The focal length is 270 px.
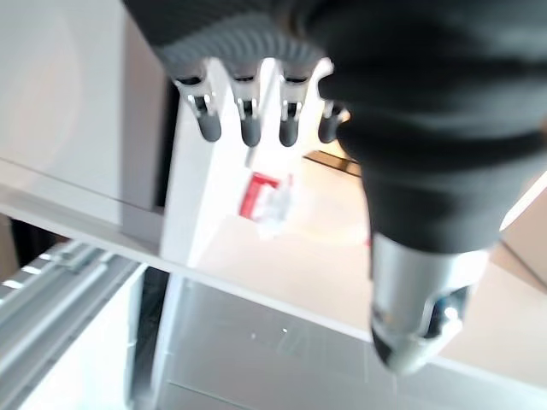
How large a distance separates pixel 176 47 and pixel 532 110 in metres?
0.083

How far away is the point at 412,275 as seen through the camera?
0.229 ft

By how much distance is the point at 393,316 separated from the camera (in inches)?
3.13

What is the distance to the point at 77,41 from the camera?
0.866 ft

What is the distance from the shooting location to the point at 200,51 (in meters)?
0.076

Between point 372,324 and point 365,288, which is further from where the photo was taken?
point 365,288

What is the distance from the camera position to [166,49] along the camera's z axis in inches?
3.02

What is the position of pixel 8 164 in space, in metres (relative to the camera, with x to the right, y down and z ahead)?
(-0.345, -0.071, 0.338)

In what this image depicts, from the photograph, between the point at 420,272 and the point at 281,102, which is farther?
the point at 281,102

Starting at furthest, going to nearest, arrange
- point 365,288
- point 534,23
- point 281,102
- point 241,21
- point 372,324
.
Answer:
point 365,288 > point 281,102 > point 372,324 > point 241,21 > point 534,23

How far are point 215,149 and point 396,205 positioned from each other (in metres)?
0.225

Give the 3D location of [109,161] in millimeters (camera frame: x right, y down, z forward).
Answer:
(-201, -70, 319)

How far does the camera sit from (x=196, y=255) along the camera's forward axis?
34.5 cm

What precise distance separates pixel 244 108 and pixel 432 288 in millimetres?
128

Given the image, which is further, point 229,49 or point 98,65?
point 98,65

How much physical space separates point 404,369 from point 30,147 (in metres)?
0.438

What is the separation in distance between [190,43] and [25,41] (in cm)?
33.6

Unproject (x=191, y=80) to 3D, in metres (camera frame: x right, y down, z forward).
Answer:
(-0.036, -0.058, 0.111)

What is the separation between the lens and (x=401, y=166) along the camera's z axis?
56 millimetres

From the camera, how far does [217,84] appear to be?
8.75 inches

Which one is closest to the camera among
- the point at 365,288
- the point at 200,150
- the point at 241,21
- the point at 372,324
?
the point at 241,21

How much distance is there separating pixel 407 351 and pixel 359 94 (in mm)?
75

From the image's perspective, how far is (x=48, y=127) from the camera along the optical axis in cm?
31.0
